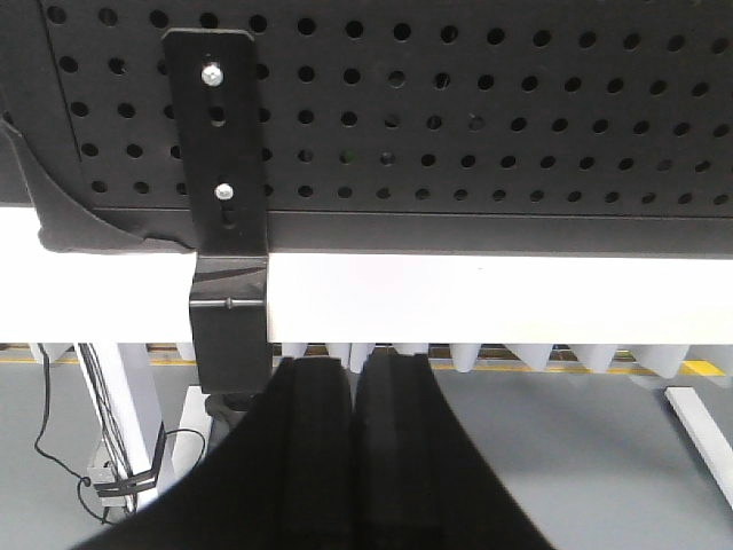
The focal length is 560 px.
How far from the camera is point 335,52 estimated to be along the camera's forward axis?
0.654 ft

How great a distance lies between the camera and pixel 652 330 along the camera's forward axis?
257mm

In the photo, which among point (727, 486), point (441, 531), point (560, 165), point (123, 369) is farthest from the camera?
point (727, 486)

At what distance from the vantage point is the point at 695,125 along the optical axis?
225 millimetres

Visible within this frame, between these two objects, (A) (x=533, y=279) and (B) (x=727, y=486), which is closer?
(A) (x=533, y=279)

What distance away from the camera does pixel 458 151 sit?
22.6cm

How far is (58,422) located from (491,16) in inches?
47.74

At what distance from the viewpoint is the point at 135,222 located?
24.0 centimetres

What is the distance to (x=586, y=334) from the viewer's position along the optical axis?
25.5cm

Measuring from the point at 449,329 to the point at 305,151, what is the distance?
0.100 metres

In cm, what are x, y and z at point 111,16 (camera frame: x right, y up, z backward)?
(-8.1, 7.8, -19.1)

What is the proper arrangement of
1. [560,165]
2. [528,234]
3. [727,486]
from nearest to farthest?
1. [560,165]
2. [528,234]
3. [727,486]

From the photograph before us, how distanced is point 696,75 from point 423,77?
0.339 feet

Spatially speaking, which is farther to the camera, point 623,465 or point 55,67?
point 623,465

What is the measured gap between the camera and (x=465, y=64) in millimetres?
205

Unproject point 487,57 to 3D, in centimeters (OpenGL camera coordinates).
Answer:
(4.8, 6.9, -20.4)

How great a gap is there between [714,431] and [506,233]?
4.050 ft

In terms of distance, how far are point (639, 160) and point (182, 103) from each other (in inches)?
7.19

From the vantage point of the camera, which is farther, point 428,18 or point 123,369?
point 123,369

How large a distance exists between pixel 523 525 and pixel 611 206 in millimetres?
209

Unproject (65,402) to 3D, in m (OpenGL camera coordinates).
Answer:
(-0.594, -0.317, -1.174)

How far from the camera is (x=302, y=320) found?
24.2cm

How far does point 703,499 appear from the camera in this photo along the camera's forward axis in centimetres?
109.9
